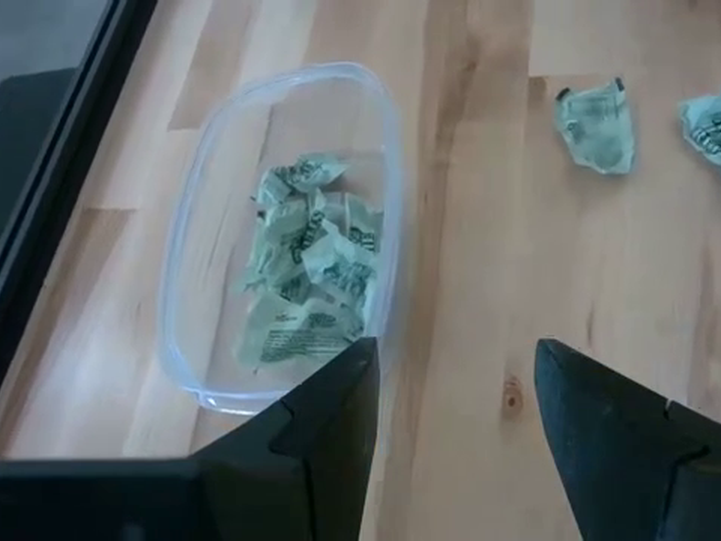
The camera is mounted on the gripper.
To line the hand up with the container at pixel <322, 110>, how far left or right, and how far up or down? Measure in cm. 6.2cm to the left, 4.9cm up
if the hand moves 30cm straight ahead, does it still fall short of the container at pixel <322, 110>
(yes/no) No
